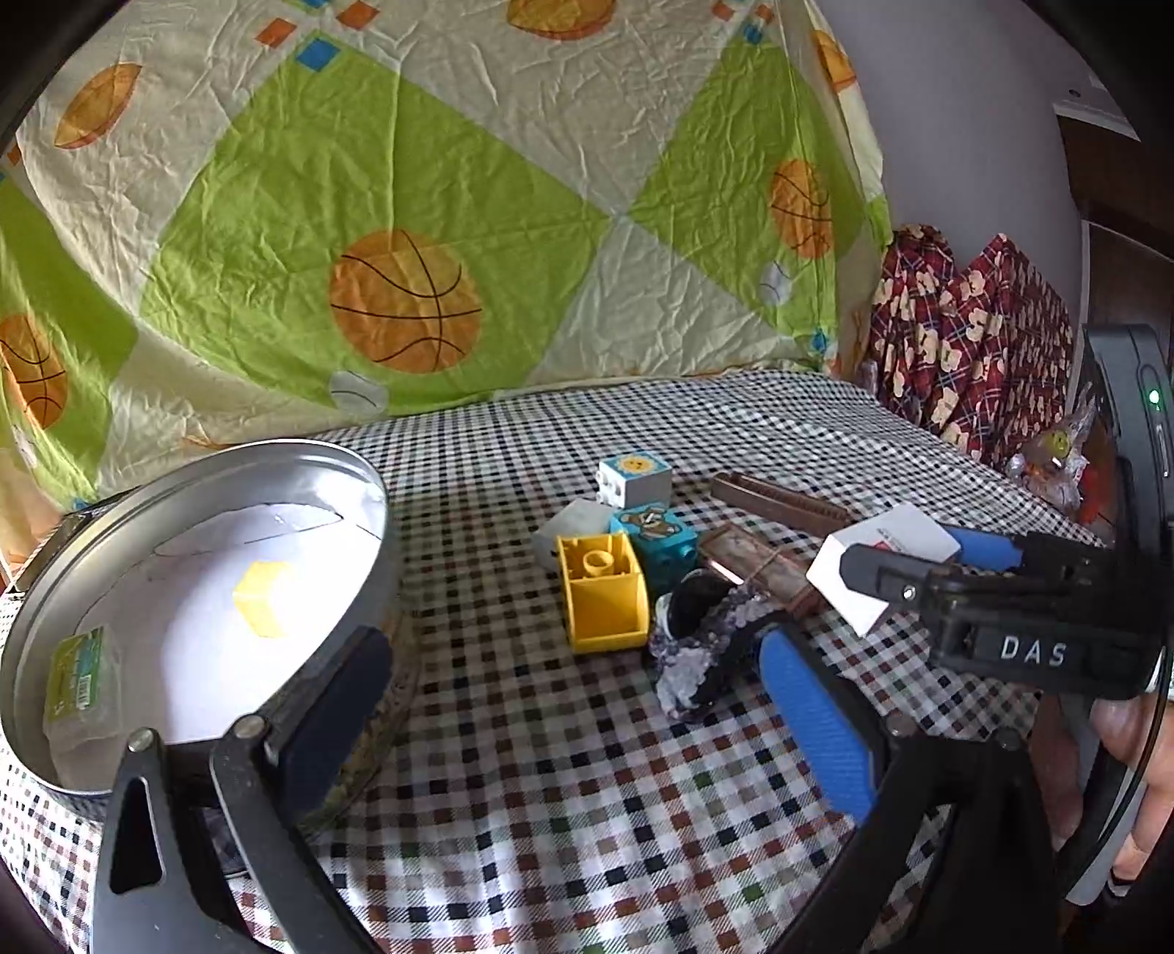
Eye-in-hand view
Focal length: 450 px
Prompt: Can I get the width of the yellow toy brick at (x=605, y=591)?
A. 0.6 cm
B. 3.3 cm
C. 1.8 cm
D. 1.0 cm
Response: B.

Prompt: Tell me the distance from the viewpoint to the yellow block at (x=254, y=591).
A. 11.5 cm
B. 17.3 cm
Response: B.

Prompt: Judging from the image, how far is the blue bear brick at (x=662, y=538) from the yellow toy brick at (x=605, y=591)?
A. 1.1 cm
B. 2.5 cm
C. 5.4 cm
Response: C.

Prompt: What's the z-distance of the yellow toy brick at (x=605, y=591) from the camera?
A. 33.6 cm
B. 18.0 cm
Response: B.

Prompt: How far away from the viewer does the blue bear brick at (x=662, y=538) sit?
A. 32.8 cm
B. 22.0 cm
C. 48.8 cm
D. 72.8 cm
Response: B.

